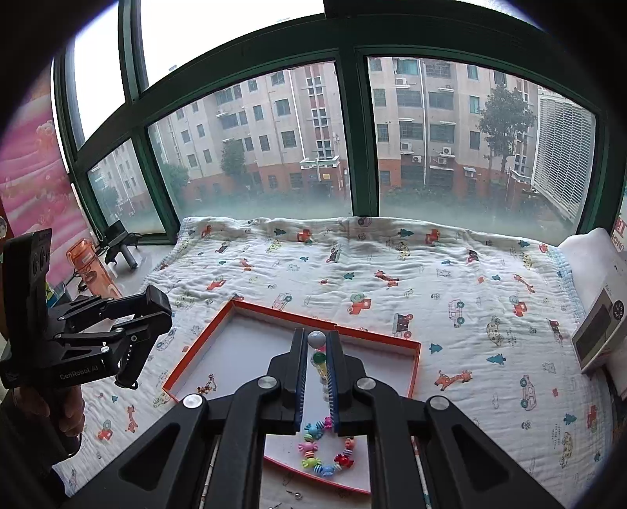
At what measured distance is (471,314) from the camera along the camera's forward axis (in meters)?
0.313

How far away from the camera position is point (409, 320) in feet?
1.095

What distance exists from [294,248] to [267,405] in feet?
1.508

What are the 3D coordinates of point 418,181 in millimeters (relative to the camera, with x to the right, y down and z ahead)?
(211, -182, 435)

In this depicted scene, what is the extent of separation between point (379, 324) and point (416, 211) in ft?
0.915

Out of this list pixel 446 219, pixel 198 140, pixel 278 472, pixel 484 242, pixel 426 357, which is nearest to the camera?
pixel 278 472

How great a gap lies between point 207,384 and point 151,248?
675mm

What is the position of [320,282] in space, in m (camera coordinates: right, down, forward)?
(0.010, 0.021, 0.424)

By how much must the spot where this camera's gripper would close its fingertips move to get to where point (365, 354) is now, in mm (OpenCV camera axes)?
(66, 76, 174)

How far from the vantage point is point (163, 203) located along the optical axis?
628 millimetres

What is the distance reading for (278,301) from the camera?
40.6cm

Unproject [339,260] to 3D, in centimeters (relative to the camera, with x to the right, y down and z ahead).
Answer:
(4.7, -2.0, 45.1)

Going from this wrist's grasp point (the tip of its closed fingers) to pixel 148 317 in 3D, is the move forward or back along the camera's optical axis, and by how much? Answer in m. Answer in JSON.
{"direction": "forward", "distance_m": 0.028}

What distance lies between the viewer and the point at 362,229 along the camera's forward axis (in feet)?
1.567

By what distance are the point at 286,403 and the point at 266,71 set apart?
1.713 feet

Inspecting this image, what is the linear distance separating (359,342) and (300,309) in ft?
0.386

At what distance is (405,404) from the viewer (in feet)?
0.228

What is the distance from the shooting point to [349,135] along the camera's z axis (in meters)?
0.389

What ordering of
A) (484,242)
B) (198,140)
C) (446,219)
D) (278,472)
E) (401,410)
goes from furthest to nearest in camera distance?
1. (198,140)
2. (446,219)
3. (484,242)
4. (278,472)
5. (401,410)

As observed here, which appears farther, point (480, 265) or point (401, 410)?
point (480, 265)

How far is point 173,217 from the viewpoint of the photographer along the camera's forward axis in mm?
669

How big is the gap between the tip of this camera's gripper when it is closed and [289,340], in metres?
0.224

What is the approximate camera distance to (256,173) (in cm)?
52.9

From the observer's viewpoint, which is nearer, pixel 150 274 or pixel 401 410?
pixel 401 410

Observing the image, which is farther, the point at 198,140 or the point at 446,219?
the point at 198,140

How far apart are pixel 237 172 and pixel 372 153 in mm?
327

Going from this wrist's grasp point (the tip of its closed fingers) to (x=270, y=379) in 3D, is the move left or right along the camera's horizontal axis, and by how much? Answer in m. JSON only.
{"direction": "left", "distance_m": 0.017}
